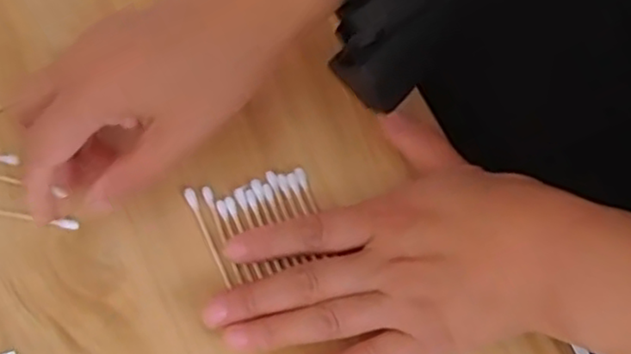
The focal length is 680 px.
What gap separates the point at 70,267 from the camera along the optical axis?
319 millimetres

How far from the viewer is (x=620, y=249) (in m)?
0.27

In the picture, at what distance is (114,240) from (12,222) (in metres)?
0.05

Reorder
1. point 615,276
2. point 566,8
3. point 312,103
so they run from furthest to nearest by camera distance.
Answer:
point 566,8 → point 312,103 → point 615,276

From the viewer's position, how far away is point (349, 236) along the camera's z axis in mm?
315

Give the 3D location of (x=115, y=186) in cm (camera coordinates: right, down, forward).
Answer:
(-8.9, 0.4, 29.2)

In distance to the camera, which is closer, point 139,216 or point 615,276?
point 615,276

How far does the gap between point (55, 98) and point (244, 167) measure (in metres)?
0.10

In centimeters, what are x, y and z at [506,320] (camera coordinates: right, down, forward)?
(7.9, 6.1, 29.6)

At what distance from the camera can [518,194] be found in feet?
0.97

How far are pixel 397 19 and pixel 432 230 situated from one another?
91 millimetres

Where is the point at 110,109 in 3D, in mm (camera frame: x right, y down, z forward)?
(-85, -28, 273)

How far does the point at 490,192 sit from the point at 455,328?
61mm

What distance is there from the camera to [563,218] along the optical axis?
0.28 meters

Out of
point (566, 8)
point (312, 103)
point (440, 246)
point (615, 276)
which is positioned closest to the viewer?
point (615, 276)

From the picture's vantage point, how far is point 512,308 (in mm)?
292

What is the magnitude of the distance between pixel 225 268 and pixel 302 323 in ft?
0.15

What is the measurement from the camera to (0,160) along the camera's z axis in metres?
0.33

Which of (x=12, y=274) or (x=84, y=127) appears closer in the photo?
(x=84, y=127)

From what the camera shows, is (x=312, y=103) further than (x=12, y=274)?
Yes

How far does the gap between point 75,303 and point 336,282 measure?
0.411ft

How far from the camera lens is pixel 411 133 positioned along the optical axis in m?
0.33

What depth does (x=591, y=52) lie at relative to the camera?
1.328 ft
